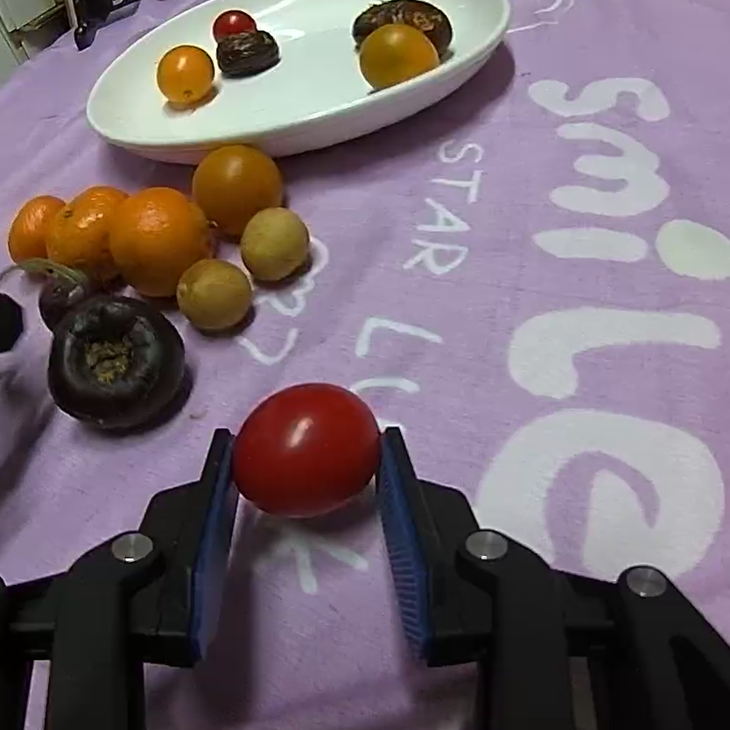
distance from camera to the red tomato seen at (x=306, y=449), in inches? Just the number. 4.2
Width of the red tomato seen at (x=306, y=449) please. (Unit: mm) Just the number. 31
